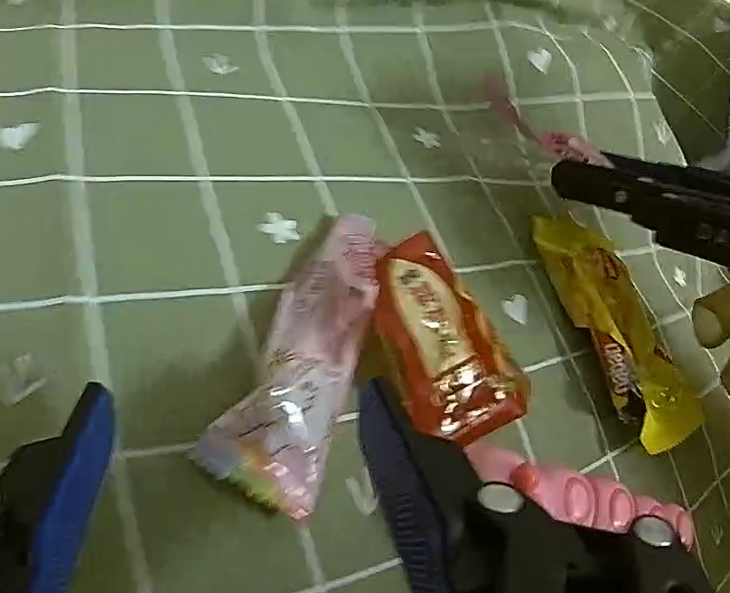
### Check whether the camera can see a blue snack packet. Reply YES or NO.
NO

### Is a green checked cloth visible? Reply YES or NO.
YES

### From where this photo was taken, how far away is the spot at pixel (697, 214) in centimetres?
~18 cm

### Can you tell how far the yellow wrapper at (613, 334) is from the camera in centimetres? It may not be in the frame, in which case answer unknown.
~24 cm

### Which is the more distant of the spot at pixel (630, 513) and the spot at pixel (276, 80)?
The spot at pixel (276, 80)

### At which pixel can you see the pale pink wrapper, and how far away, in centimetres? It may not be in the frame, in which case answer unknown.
(302, 370), 15 cm

